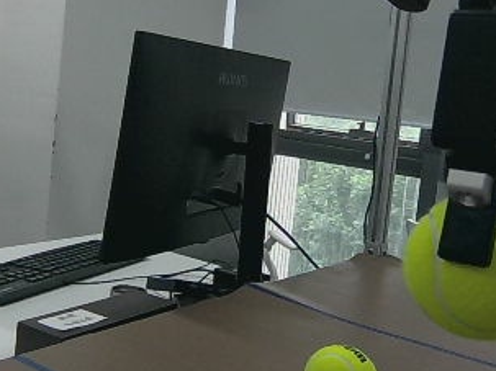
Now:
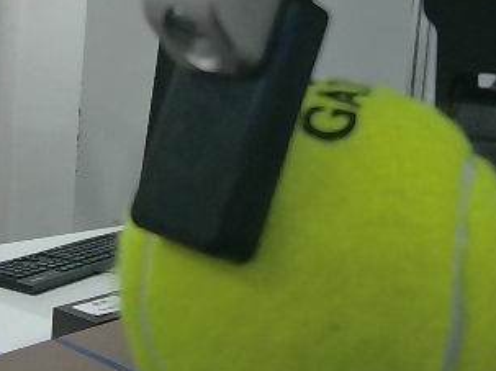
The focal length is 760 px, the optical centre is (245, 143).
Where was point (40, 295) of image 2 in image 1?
[6, 306]
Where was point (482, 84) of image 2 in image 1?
moved
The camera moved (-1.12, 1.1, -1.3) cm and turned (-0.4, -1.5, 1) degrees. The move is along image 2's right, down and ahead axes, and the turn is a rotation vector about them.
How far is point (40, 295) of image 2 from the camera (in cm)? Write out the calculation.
Same point in image 1: (6, 306)
Lens distortion: small
With the camera's turn undone = (6, 306) rotated by (0.4, 1.5, -1) degrees = (31, 303)
Parallax in x = 31 − 40 = -9 px, too small to triangulate
Depth by eye ≈ 122.8 cm
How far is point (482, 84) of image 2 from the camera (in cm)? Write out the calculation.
Same point in image 1: it moved, so can't triangulate
Depth by eye ≈ 19.0 cm
